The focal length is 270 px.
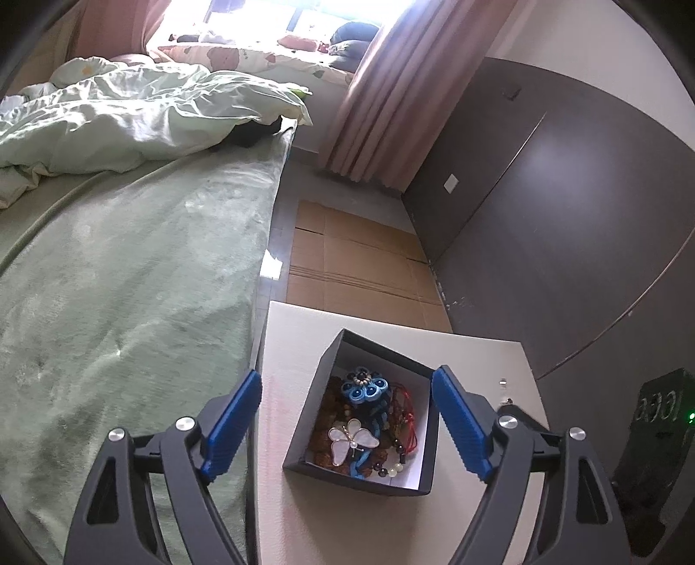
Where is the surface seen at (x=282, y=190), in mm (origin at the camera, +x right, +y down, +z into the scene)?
(-334, -554, 1270)

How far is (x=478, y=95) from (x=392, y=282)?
1.193 m

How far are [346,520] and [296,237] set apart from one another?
3.396 feet

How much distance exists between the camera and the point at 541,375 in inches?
25.70

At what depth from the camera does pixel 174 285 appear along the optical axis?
24.6 cm

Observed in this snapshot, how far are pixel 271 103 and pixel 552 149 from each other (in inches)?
38.08

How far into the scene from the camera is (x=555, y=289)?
0.660 metres

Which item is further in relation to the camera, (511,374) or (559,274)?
(559,274)

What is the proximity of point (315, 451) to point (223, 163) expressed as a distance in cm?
50.7

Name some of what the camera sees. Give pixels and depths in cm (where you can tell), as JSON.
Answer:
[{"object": "dark wall panel", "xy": [565, 209], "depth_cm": 63.1}, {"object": "white butterfly brooch", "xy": [351, 439], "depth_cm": 19.3}, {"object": "green blanket", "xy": [109, 283]}, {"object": "white table", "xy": [469, 357], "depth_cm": 35.9}, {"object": "black jewelry box", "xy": [327, 379], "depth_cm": 19.1}]

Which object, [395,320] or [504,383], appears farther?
[395,320]

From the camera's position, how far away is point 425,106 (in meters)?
1.186

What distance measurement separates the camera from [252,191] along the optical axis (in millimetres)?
417

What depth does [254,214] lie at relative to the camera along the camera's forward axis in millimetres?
387

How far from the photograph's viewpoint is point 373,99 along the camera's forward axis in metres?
1.131

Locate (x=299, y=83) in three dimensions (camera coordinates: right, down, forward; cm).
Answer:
(-26.6, -120.4, 112.5)

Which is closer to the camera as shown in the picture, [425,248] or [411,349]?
[411,349]

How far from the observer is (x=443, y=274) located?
4.023ft
